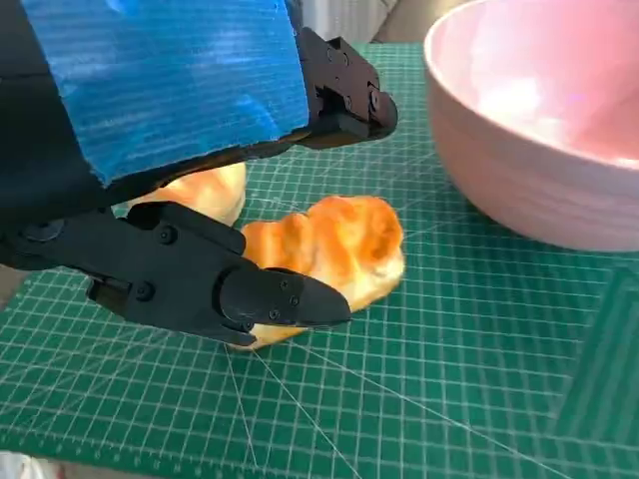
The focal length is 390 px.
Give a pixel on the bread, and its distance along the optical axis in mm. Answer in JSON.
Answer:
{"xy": [334, 250], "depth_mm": 196}

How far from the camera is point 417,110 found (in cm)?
34.6

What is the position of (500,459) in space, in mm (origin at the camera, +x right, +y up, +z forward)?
(79, -94, 168)

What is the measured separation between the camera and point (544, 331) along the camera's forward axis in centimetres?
20.5

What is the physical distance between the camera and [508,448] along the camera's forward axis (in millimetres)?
171

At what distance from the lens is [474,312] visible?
0.214 metres

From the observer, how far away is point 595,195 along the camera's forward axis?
0.159 m

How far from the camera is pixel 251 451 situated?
174 millimetres

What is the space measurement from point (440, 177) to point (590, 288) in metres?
0.119

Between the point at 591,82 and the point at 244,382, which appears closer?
the point at 244,382

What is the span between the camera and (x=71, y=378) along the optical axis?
7.82 inches

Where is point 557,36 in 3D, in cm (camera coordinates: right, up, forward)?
(16.2, 13.9, 26.2)

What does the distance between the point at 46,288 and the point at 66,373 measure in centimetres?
6.3

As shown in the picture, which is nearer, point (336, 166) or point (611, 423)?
point (611, 423)

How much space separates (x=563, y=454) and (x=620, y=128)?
8.65 inches

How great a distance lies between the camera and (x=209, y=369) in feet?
0.654

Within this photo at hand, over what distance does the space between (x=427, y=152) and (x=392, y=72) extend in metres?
0.132
